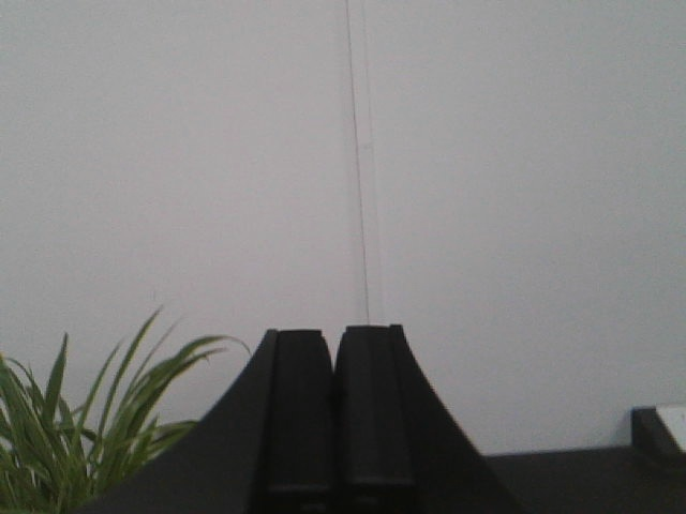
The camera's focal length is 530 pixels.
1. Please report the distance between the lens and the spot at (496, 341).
About 919 mm.
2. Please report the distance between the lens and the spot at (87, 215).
About 887 mm.
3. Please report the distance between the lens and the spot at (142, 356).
About 893 mm.
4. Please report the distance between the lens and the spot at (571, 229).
About 911 mm.
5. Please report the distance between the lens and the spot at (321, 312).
About 906 mm.
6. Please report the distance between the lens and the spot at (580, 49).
About 900 mm.
